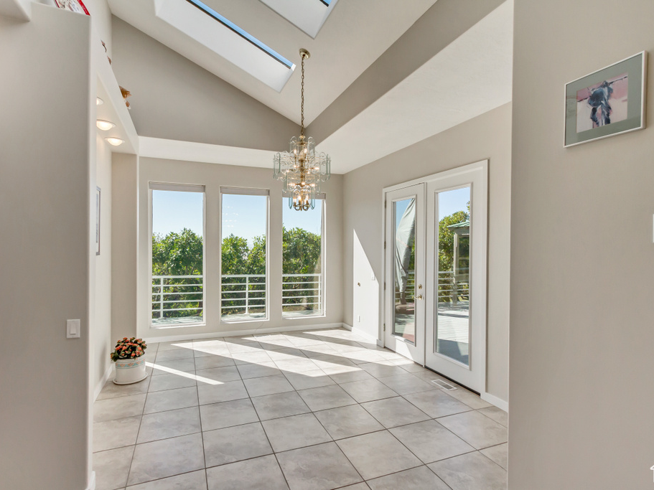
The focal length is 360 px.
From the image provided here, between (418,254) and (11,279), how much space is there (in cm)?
364

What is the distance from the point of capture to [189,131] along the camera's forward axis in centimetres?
424

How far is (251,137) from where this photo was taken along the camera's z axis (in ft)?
15.0

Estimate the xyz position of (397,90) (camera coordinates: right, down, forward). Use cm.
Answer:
(56, -125, 289)

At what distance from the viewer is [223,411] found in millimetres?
2991

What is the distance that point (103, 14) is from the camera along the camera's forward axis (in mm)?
3427

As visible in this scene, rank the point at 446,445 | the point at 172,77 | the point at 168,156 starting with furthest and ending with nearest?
the point at 168,156 → the point at 172,77 → the point at 446,445

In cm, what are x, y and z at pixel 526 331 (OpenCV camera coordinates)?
(100, 43, 183)

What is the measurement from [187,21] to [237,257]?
3164 mm

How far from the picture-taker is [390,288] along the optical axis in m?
4.86

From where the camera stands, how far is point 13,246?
1.80m

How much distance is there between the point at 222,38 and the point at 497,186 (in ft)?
10.4

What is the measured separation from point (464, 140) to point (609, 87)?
210 cm

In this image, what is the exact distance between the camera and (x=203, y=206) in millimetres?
5298

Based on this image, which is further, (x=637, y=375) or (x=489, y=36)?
(x=489, y=36)

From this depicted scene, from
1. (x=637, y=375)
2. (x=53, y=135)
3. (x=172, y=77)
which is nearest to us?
(x=637, y=375)

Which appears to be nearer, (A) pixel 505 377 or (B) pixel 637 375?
(B) pixel 637 375

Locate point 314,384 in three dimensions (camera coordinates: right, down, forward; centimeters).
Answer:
(-14, 142, 359)

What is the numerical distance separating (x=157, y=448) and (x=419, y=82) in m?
3.27

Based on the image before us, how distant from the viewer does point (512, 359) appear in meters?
1.91

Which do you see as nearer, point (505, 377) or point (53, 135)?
point (53, 135)

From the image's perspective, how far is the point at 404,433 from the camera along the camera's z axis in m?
2.68

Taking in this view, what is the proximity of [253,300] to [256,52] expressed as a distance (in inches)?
140
